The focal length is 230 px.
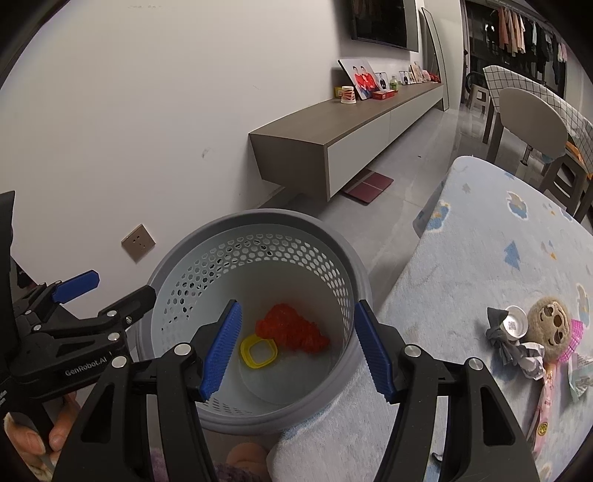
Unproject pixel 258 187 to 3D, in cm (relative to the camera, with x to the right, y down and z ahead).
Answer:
(-15.6, -26.2, 87.6)

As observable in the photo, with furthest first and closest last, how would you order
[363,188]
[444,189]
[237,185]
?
1. [363,188]
2. [237,185]
3. [444,189]

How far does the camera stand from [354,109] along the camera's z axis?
789mm

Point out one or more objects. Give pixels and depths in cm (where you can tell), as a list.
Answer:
- white cap (513, 321)
- bin (256, 237): 32.2 cm
- blue patterned tabletop (482, 230): 24.9 cm
- pink packet (547, 397)
- dark crumpled scrap (499, 336)
- yellow ring (258, 354)

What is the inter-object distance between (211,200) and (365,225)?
23.41 inches

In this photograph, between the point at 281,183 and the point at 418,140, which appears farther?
the point at 418,140

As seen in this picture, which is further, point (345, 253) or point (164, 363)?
point (345, 253)

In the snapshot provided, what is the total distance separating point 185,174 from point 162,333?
0.537 m

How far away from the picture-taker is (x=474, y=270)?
21.5 cm

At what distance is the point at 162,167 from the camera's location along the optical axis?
541 mm

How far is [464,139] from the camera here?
4.828 feet

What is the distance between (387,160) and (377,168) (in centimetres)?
12.7

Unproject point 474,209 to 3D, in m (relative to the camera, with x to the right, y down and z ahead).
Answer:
(0.283, -0.070, 0.278)

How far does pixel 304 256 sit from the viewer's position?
1.034 ft

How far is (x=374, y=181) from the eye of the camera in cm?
105.1

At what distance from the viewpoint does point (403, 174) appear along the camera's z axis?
109.4cm

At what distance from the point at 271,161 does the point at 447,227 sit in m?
0.642

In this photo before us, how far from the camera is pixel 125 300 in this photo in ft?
0.378
